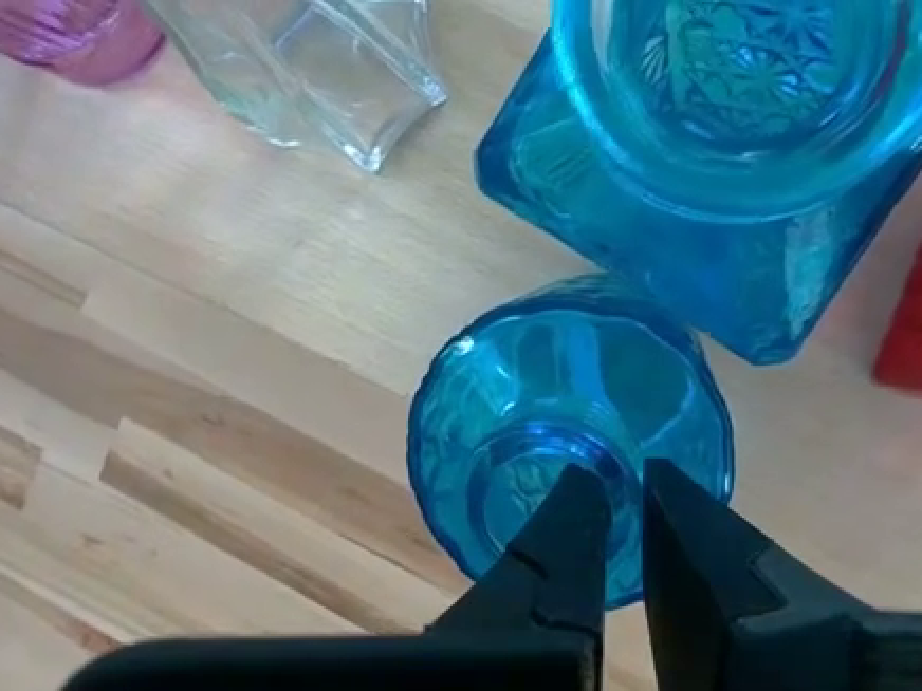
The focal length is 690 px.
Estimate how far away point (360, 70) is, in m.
0.212
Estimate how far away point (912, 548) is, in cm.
20.2
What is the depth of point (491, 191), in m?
0.123
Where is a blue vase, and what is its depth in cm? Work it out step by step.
Location: (567, 383)
Edge pixels: (458, 563), (676, 324)
Span in pixels = √((676 − 458)² + (563 − 324)²) = 323 px
Physical span ≈ 5.4 cm
Depth = focal length × physical span / span in pixels = 690 × 5.4 / 323 = 11.5 cm
